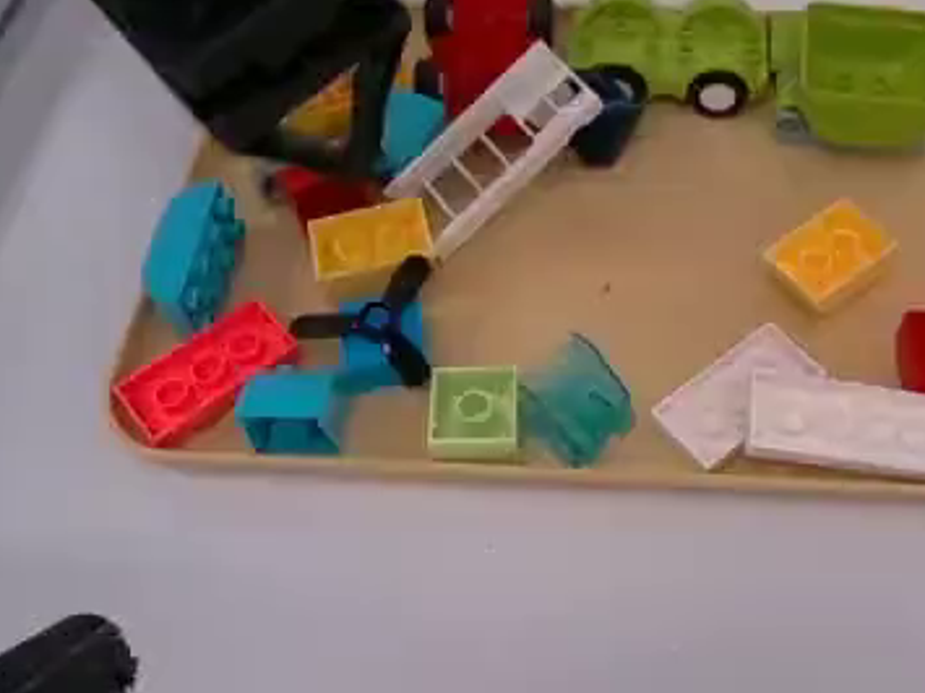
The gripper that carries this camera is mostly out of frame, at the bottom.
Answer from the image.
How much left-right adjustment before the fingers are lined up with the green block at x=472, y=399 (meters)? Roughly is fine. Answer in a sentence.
Lining my fingers up with the green block at x=472, y=399 takes a sideways move of 0.05 m left.
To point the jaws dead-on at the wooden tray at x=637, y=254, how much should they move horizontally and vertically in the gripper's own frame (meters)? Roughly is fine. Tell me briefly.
Move the gripper 0.01 m right and 0.11 m down.
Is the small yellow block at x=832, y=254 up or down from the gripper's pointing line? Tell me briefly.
The gripper should go down.
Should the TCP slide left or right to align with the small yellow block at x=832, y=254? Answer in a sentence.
For alignment with the small yellow block at x=832, y=254, the direction of travel is right.
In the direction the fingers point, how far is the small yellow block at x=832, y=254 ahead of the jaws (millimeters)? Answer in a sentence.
Projected onto the approach axis, the distance from the fingertips to the small yellow block at x=832, y=254 comes to 321 mm.
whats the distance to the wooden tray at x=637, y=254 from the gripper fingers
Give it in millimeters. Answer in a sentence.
The distance separating the wooden tray at x=637, y=254 from the fingertips is 358 mm.
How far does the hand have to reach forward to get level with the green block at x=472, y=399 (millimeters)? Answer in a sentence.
The axial distance from the jaws to the green block at x=472, y=399 is 257 mm.
